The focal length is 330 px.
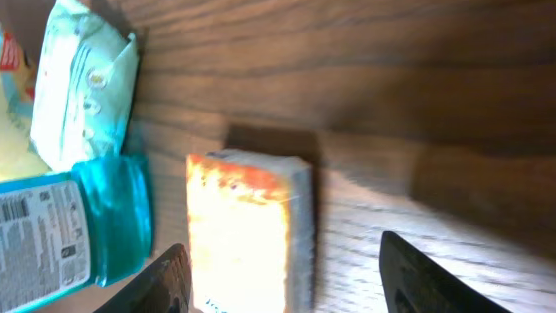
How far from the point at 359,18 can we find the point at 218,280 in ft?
0.389

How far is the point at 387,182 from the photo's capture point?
0.381 feet

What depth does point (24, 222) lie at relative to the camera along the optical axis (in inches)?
6.01

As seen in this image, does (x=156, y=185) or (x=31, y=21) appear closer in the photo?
(x=156, y=185)

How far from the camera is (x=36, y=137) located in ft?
0.693

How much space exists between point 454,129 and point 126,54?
0.555 ft

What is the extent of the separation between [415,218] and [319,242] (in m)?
0.041

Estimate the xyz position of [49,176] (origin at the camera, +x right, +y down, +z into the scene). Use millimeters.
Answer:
(-121, 11, 170)

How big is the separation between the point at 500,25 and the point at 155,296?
0.113m

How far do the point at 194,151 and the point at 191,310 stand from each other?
9.8 cm

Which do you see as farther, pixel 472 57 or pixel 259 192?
pixel 259 192

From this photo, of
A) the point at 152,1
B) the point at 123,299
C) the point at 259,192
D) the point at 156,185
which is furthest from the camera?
the point at 156,185

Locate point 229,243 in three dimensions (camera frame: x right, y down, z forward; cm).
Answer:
(-2.0, 3.5, 13.3)

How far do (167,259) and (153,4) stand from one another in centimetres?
15.4

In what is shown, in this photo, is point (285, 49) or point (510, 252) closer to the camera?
point (510, 252)

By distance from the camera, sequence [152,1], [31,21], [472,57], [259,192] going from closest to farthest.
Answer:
[472,57] < [259,192] < [152,1] < [31,21]

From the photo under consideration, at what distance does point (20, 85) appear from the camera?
243 millimetres

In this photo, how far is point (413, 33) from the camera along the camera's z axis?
0.343 ft

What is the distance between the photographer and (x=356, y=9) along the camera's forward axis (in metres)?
0.114

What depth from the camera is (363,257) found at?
4.95 inches

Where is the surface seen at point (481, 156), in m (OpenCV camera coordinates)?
(0.062, 0.000, 0.098)

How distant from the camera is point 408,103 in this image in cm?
10.8

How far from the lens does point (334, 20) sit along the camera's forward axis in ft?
0.391
